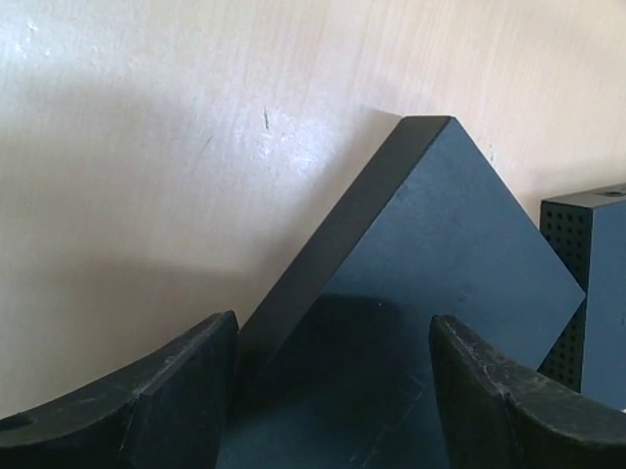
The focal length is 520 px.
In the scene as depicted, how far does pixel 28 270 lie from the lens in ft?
0.43

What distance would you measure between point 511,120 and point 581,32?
0.158 feet

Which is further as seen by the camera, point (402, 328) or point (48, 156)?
point (402, 328)

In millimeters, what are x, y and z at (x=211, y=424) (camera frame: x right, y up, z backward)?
(-25, -46, -126)

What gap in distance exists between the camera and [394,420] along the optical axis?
0.16 meters

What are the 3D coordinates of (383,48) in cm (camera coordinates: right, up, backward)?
(2.2, 5.8, -16.4)

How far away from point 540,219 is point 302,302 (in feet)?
0.39

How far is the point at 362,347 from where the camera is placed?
147 millimetres

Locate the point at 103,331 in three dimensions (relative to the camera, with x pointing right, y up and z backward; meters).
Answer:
(-0.056, -0.026, -0.143)

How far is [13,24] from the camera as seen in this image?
12.3cm

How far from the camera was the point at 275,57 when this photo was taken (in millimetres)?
150

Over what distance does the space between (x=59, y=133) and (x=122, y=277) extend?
0.127ft

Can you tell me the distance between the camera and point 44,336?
0.448 feet

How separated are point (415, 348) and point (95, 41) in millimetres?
119

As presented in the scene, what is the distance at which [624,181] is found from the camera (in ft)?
0.75

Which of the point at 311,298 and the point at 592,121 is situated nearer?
the point at 311,298

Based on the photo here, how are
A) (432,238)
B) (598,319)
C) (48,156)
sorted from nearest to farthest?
(48,156)
(432,238)
(598,319)

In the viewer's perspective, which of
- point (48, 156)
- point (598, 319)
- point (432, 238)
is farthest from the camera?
point (598, 319)

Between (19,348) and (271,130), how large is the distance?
0.287ft

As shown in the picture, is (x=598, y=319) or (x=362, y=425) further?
(x=598, y=319)

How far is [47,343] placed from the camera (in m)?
0.14

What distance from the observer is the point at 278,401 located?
0.14 meters

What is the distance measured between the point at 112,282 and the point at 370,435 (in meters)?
0.09
